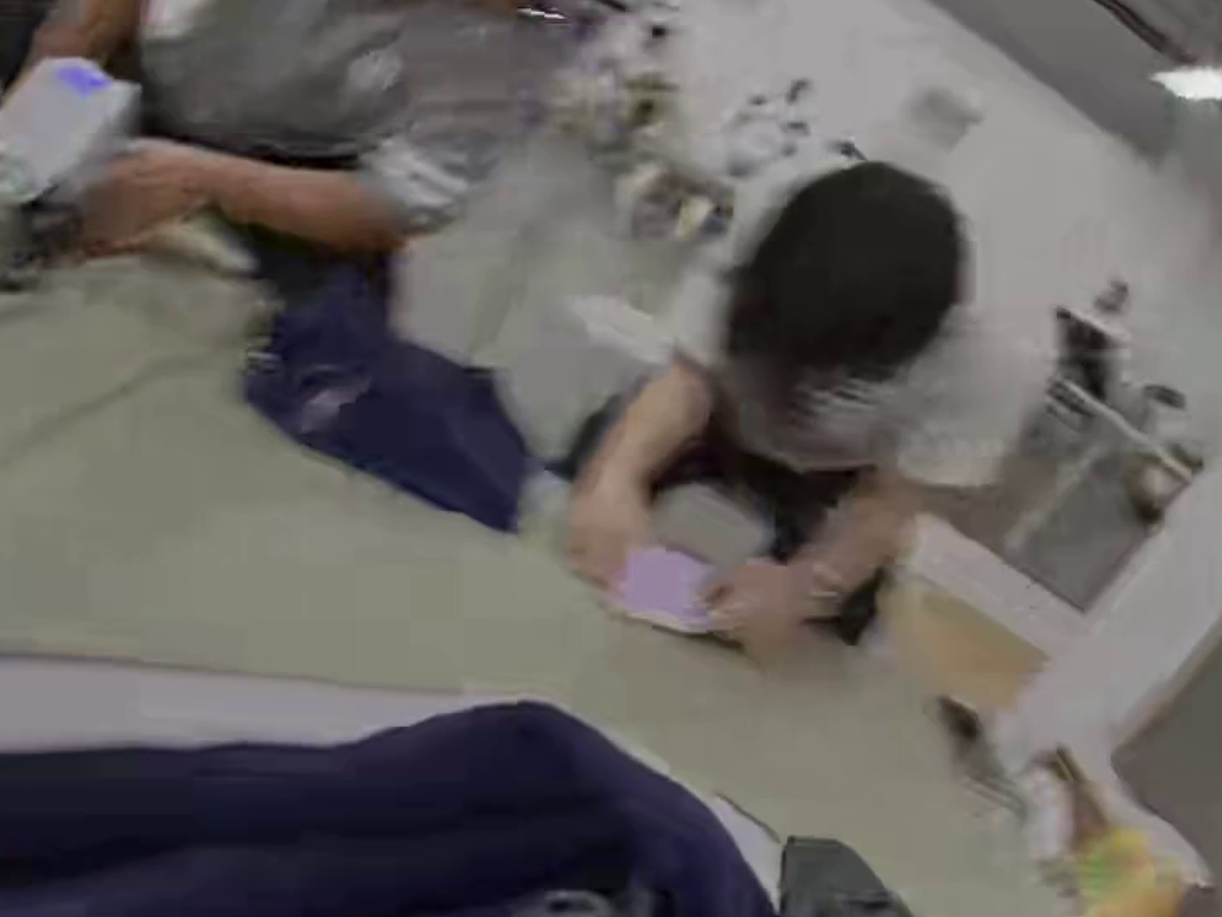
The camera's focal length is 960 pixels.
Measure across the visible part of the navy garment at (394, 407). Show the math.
True size ≈ 27.6 cm
Opposite edges: (273, 314), (520, 505)
Size in pixels = √((520 − 273)² + (505 − 314)²) = 312 px
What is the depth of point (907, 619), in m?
2.659
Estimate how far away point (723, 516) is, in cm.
130.7
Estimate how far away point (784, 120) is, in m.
8.651
